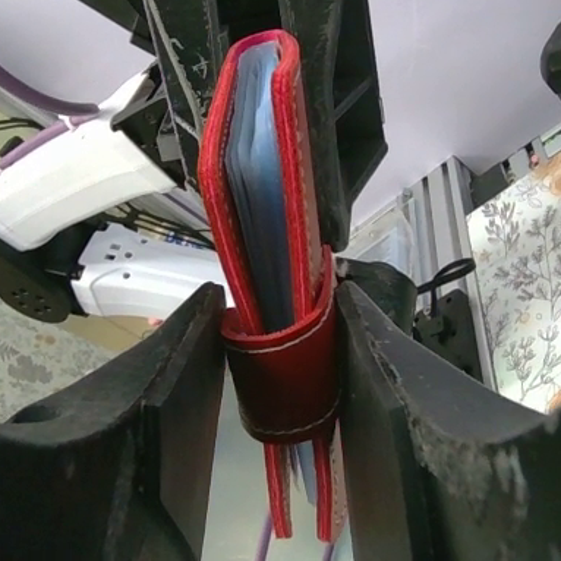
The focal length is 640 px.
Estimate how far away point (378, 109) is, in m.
0.211
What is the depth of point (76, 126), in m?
0.379
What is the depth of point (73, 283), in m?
0.488
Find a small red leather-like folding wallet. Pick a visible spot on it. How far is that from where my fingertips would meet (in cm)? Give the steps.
Where the fingertips would meet: at (276, 294), depth ≈ 14.9 cm
Small red leather-like folding wallet: at (280, 355), depth ≈ 12.5 cm
Ahead = object depth - fingertip depth = 12.5 - 14.9 = -2.4 cm
Right of the fingertips ≈ 0.1 cm
Down from the fingertips ≈ 0.9 cm
Distance = √(ahead² + right² + down²) = √((-2.4)² + 0.1² + 0.9²) = 2.6 cm
